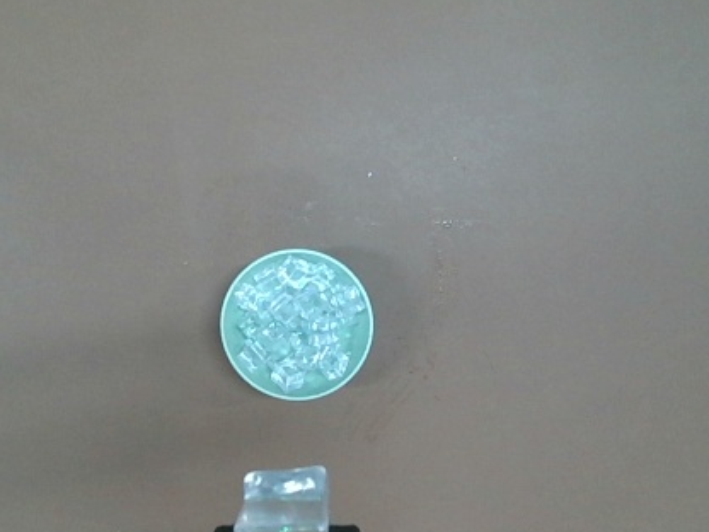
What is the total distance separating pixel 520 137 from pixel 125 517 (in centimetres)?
53.2

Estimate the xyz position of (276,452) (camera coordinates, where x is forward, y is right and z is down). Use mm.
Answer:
(634, -76, 184)

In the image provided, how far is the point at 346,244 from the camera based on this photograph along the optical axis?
2.046ft

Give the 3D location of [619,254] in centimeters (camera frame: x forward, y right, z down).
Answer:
(63.2, 24.9, -0.9)

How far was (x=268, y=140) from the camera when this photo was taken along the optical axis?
2.020 feet

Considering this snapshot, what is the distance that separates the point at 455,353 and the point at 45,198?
41.5 cm

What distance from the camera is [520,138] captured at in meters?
0.622

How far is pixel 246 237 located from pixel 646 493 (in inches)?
18.43

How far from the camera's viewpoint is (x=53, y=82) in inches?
23.87

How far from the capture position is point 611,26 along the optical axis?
0.619 m

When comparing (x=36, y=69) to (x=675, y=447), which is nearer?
(x=36, y=69)

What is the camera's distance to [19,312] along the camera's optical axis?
618 millimetres

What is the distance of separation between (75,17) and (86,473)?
16.94 inches

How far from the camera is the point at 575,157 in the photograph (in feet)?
2.050

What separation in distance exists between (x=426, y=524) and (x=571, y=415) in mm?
179

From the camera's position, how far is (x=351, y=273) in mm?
623

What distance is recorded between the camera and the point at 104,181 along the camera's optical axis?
61.3 centimetres

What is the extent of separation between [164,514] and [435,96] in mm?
481

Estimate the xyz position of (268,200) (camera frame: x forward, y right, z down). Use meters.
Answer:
(0.619, -0.081, -0.060)
